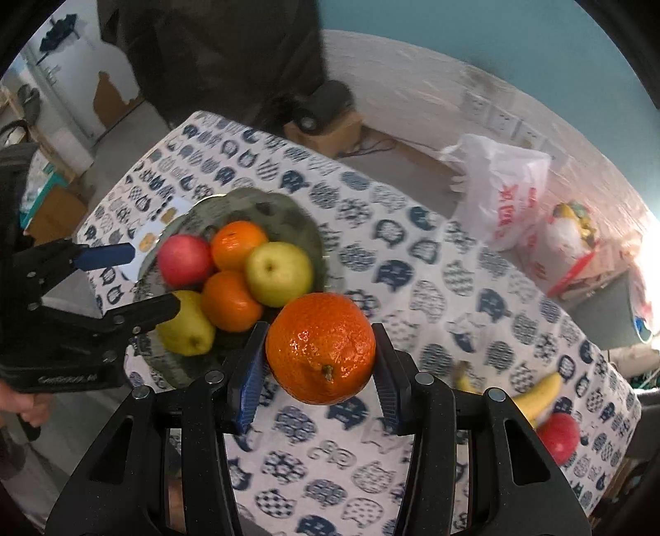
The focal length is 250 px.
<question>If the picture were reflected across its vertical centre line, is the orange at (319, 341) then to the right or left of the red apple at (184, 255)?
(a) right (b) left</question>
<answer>b</answer>
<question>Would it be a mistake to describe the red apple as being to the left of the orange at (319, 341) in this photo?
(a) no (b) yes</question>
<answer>a</answer>
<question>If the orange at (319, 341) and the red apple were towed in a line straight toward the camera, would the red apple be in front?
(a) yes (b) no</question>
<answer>b</answer>
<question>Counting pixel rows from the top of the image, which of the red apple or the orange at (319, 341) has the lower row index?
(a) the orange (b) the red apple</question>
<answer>b</answer>
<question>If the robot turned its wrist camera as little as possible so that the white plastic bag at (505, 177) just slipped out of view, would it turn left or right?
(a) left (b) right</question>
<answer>a</answer>
